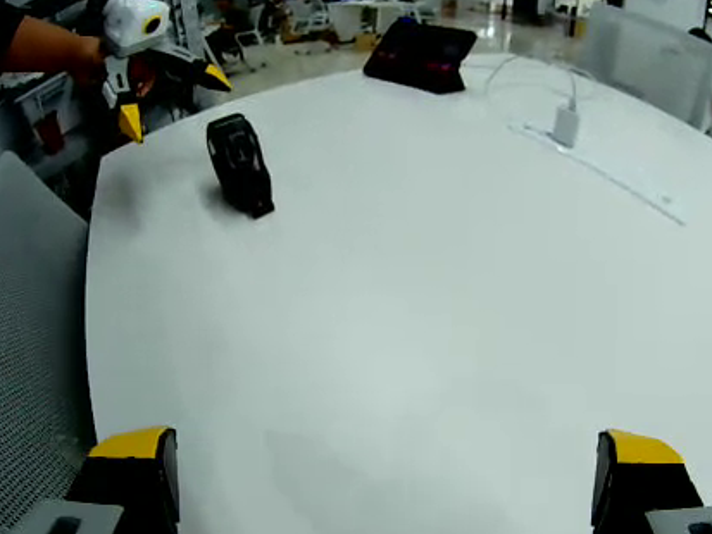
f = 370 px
If I'm looking through this camera, how far away is pixel (223,407) (cm)?
about 20.5 centimeters
Pixel (292,343) vs pixel (424,128): is the first one nearer the camera?
yep
Range to pixel (674,152) (cm)?
about 42.5 centimeters
I'd like to know which is nearer the camera: pixel (588,433) or pixel (326,37).
pixel (588,433)
Compute the depth of pixel (476,174) in camera coordinates. In cm, please.
about 37.1 centimeters
Please compute the straight-line distance between pixel (326,37) and pixel (223,407). In cm, please.
about 481.6 centimeters
